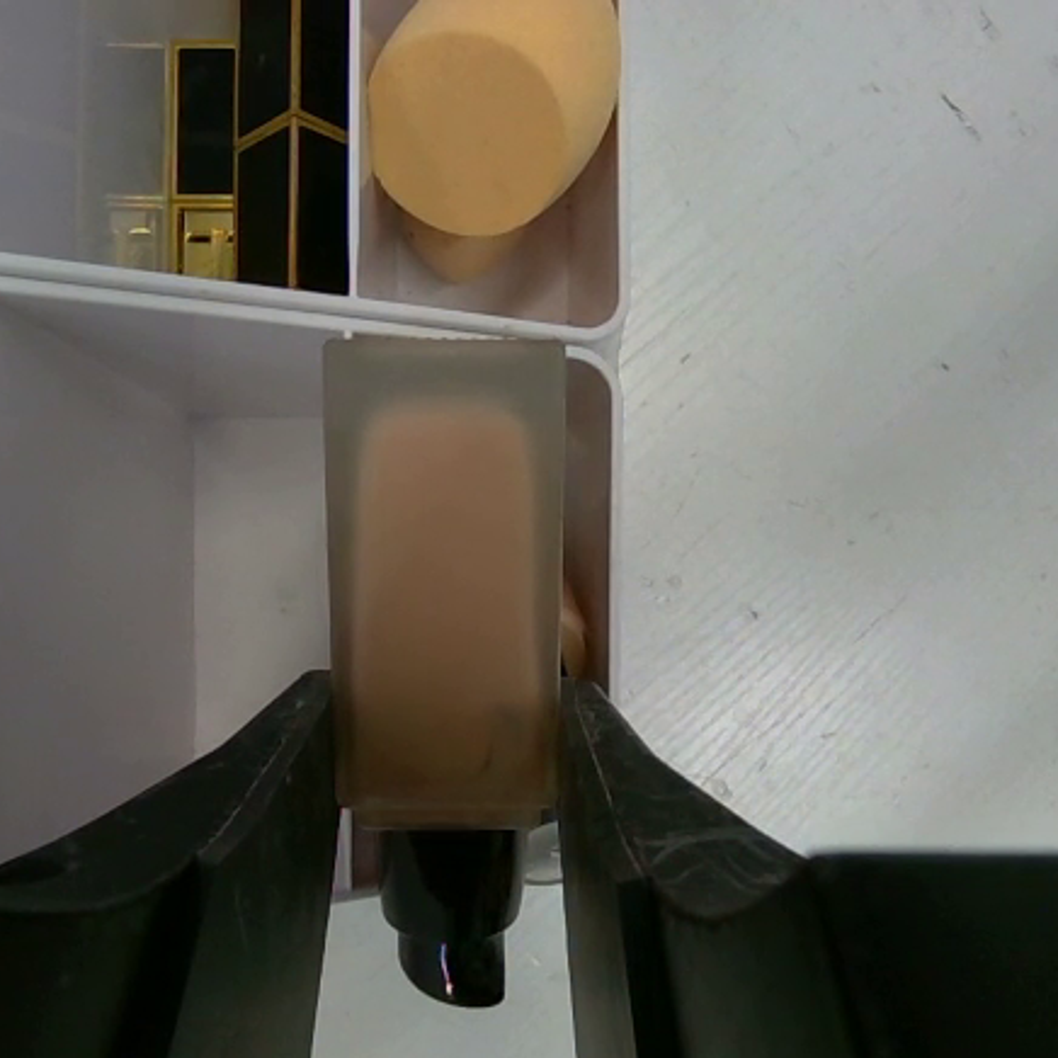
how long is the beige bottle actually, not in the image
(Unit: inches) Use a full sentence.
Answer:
The physical length of the beige bottle comes to roughly 2.7 inches.
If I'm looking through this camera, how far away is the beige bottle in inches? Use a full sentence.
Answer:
The depth at the beige bottle is 5.1 inches.
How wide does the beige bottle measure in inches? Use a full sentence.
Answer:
The estimated width of the beige bottle is 1.3 inches.
